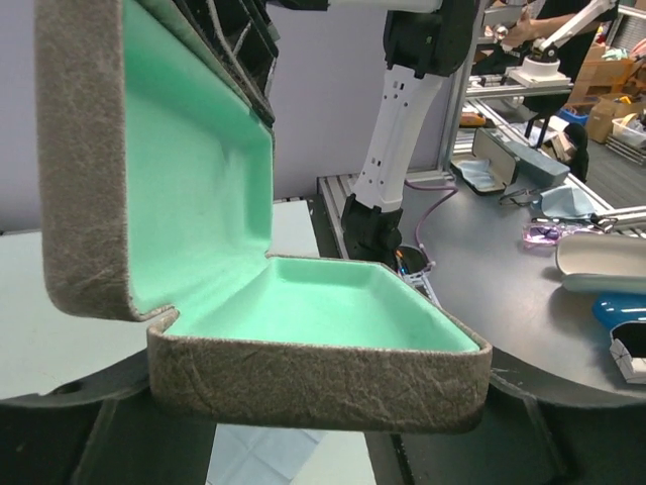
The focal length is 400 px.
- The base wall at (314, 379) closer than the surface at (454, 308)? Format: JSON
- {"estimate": true}
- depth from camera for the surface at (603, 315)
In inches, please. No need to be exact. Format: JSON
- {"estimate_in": 24}
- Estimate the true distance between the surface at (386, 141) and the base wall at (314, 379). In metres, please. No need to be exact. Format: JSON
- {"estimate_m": 0.49}
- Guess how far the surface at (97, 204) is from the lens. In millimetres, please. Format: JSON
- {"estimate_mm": 77}
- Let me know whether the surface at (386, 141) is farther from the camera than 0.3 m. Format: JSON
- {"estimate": true}
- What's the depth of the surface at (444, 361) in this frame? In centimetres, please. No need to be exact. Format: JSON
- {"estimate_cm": 8}
